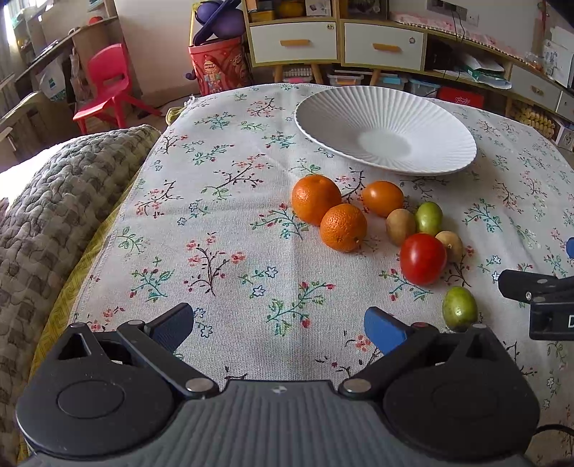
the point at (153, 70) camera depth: 1.185 m
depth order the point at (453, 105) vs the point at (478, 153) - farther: The point at (453, 105)
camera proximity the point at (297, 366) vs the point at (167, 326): The point at (167, 326)
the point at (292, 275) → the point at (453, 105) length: 0.471 m
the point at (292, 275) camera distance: 0.193 m
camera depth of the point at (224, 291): 0.189 m
